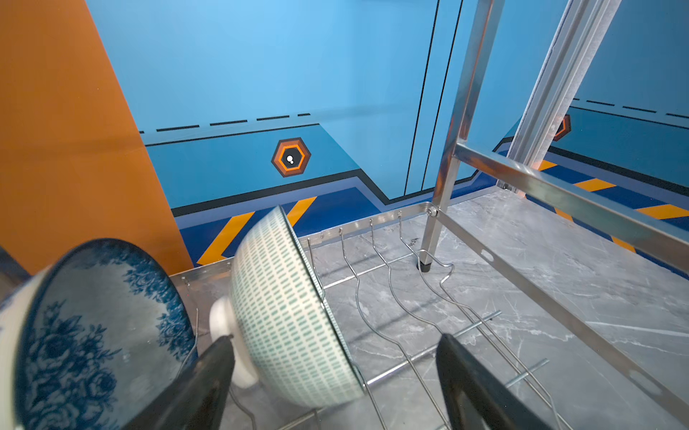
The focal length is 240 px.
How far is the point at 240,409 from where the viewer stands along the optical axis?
0.599 feet

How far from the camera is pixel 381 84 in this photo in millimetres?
293

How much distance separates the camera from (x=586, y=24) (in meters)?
0.35

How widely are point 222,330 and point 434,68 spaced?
0.35 metres

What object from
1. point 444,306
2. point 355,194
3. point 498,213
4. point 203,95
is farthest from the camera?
point 498,213

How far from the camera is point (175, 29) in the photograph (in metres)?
0.19

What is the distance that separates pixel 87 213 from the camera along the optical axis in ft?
0.73

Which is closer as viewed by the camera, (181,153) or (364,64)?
(181,153)

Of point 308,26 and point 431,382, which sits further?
point 308,26

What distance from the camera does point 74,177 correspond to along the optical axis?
0.682 ft

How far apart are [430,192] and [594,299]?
242mm

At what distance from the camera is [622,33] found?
1.130 ft

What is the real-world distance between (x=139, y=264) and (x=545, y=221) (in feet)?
1.67

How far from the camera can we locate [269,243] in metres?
0.12

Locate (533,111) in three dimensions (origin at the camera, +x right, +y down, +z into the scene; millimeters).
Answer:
(352, -168, 432)

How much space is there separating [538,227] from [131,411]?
1.620 ft

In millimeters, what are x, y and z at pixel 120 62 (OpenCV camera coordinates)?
(-168, -108, 187)

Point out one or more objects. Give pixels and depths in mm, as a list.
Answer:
- blue-floral bowl [93,334]: 140 mm
- pale mint bowl [290,316]: 101 mm
